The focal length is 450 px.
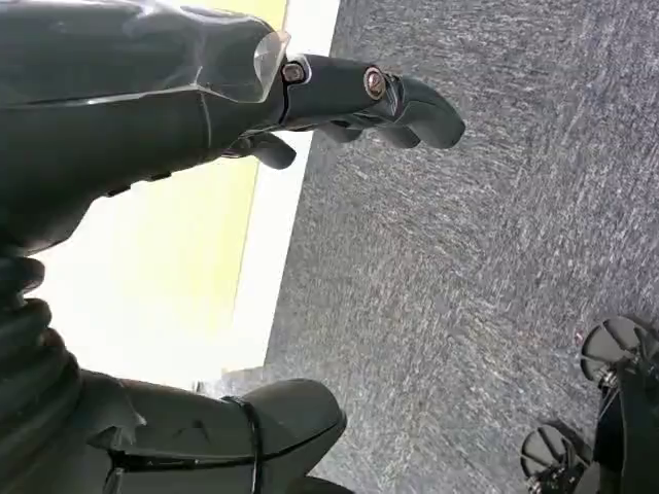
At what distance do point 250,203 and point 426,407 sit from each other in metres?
0.816

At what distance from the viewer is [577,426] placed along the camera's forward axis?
0.696 meters

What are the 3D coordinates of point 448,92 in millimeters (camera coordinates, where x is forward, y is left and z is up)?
(877, -236, 307)

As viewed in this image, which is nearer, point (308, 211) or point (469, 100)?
point (469, 100)

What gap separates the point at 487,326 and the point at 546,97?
414 mm

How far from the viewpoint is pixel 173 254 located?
53.85 inches

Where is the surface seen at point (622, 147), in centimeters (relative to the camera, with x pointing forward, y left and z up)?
(62.3, -42.0, 14.3)

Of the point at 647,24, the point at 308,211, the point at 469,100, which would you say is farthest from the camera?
the point at 308,211

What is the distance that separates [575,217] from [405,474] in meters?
0.715

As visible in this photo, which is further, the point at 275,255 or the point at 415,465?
the point at 275,255

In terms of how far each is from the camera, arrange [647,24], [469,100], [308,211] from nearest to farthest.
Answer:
[647,24] → [469,100] → [308,211]

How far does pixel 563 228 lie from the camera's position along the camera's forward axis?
0.702 m

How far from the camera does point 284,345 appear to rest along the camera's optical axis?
147.5cm

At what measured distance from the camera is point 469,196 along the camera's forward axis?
84.8cm

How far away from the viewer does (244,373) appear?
175.9 cm

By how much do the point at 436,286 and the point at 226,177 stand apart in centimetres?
74.9

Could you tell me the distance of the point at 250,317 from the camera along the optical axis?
157.5cm

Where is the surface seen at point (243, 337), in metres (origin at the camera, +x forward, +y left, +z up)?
(1.601, 0.304, -0.321)

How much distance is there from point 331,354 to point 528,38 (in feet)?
2.955

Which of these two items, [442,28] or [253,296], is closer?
[442,28]

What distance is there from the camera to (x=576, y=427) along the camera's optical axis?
69.7 centimetres

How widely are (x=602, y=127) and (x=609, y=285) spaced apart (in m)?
0.235

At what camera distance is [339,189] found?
118.3cm
